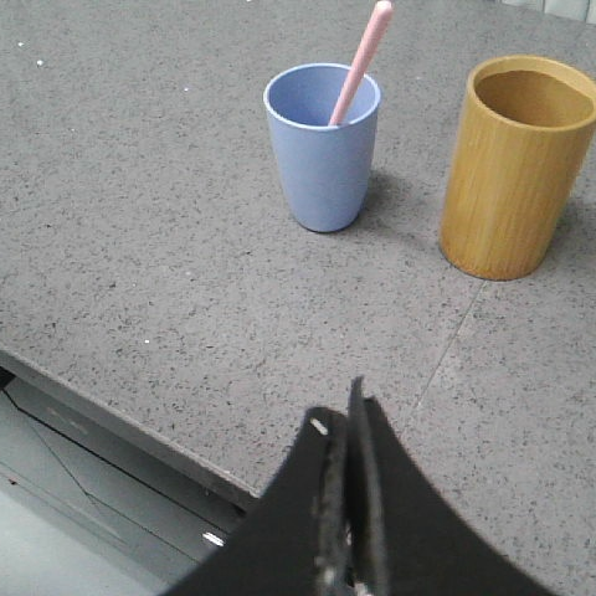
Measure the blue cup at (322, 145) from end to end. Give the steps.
Actual size ≈ 12.1 cm
Edge pixels: (322, 63), (322, 231)
Size in pixels = 231 − 63 = 168 px
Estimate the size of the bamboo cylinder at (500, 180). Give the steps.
Actual size ≈ 14.8 cm
Edge pixels: (464, 270), (550, 59)
Size in pixels = √((550 − 464)² + (270 − 59)²) = 228 px
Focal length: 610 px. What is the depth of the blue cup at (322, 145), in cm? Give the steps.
Distance = focal length × actual size / size in pixels = 610 × 12.1 / 168 = 43.9 cm
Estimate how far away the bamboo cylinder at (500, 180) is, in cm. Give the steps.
Distance = focal length × actual size / size in pixels = 610 × 14.8 / 228 = 39.6 cm
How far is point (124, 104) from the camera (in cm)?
59.3
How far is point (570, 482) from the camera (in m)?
0.346
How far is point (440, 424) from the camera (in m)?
0.369
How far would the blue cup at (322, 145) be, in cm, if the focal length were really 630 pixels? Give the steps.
Distance = focal length × actual size / size in pixels = 630 × 12.1 / 168 = 45.4 cm
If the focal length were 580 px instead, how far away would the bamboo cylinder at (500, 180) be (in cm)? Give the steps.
Distance = focal length × actual size / size in pixels = 580 × 14.8 / 228 = 37.6 cm
